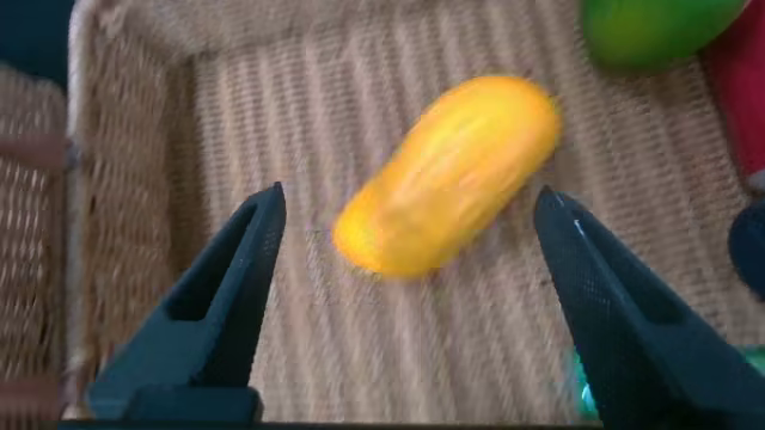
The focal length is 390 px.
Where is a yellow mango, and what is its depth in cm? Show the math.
Pixel: (482, 139)
Endpoints: (367, 268), (532, 83)
Apparent size = √((532 − 367)² + (268 − 83)²) = 248 px
Physical size ≈ 11.3 cm
Distance = focal length × physical size / apparent size = 390 × 11.3 / 248 = 17.8 cm
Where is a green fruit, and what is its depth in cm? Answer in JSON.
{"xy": [643, 34], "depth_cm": 17.6}
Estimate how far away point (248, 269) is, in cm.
9.3
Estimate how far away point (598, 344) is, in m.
0.09
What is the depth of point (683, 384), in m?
0.07
